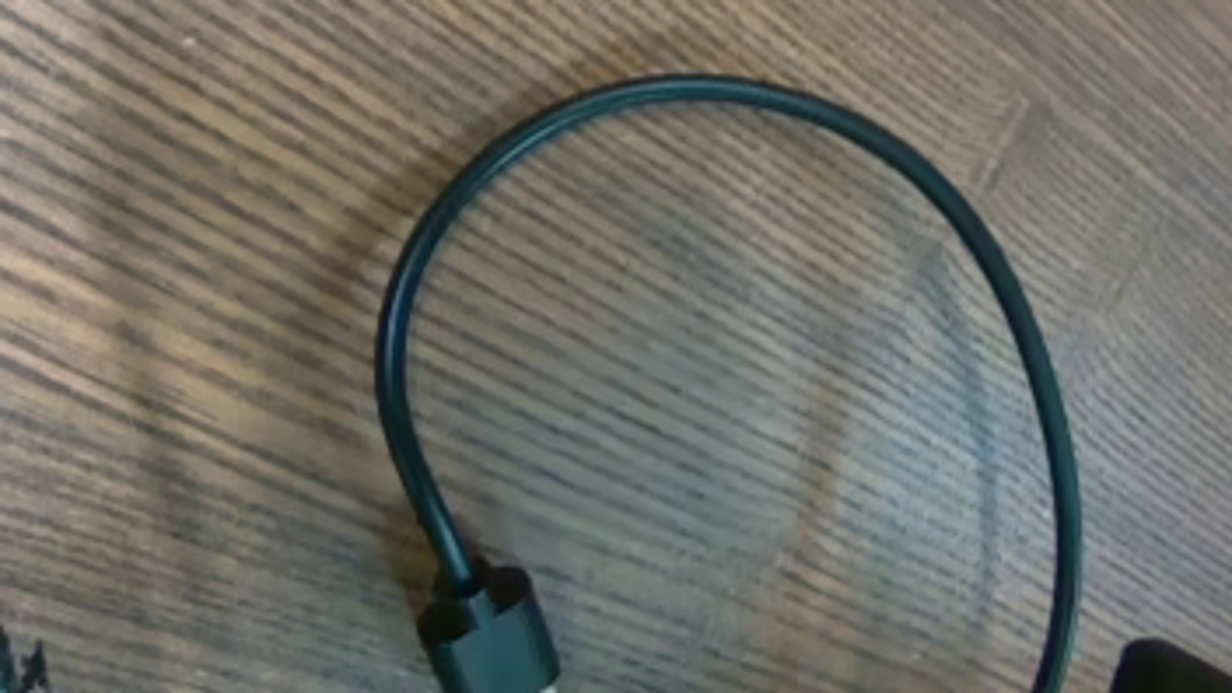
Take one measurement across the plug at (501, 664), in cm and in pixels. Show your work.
Physical size ≈ 1.5 cm
Endpoints: (441, 689), (552, 644)
Size in pixels = √((552 - 441)² + (689 - 644)²) = 120 px
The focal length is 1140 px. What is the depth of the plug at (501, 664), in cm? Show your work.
Distance from the camera = focal length × physical size / size in pixels = 1140 × 1.5 / 120 = 14.2 cm
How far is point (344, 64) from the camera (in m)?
0.13
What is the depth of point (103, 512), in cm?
12.9
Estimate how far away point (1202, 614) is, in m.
0.21
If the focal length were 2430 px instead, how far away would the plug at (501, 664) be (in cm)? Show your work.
Distance from the camera = focal length × physical size / size in pixels = 2430 × 1.5 / 120 = 30.4 cm
